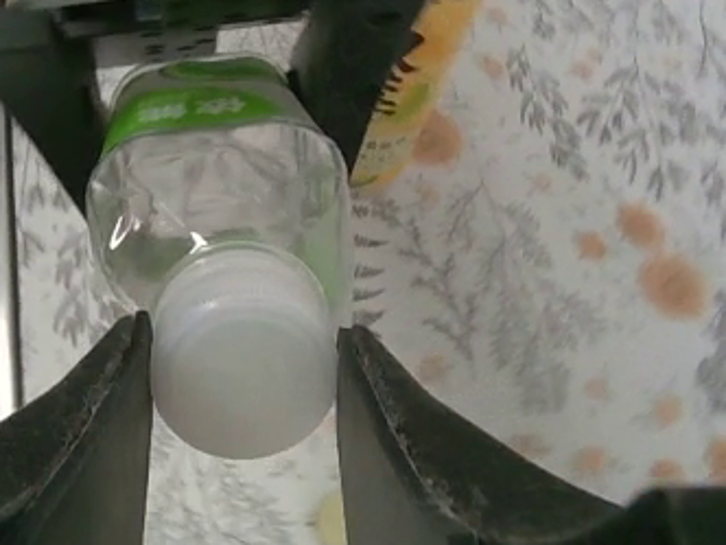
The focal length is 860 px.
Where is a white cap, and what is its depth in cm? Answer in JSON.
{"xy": [241, 318], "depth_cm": 14.5}
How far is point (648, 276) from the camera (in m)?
0.512
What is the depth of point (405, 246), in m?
0.507
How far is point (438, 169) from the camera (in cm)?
53.4
